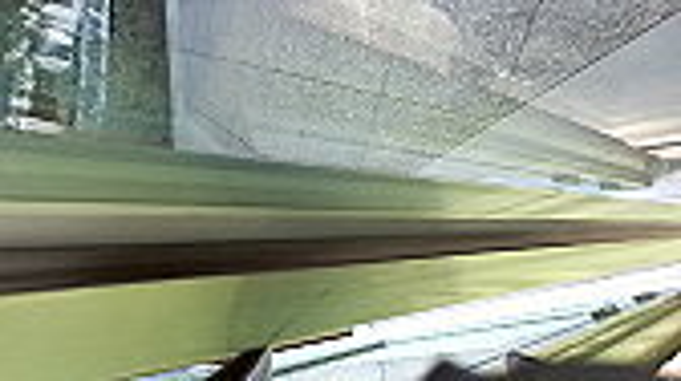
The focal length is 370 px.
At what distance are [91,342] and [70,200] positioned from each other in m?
0.092

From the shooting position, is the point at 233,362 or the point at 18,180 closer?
the point at 233,362

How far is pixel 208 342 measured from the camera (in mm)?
157

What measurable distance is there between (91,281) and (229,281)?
60 millimetres

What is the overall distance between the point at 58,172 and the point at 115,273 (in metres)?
0.078

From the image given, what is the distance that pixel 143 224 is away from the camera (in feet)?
0.673

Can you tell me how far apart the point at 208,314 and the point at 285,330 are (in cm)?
3.5

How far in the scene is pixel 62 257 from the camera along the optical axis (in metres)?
0.172

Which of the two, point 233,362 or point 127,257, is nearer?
point 233,362

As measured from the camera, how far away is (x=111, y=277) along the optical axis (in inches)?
6.73

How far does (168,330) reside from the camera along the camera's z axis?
15.2 cm

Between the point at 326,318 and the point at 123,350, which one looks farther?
the point at 326,318

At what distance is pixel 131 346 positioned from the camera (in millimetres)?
145

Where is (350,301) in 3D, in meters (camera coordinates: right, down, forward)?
(0.006, 0.060, 0.195)

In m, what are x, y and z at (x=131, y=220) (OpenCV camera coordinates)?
(-0.116, 0.017, 0.204)

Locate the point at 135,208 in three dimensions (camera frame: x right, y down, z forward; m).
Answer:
(-0.116, 0.011, 0.209)

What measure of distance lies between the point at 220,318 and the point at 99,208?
0.099 m

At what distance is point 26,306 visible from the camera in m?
0.136

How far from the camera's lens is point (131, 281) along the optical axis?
0.164 metres

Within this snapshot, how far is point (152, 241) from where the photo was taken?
0.201 meters
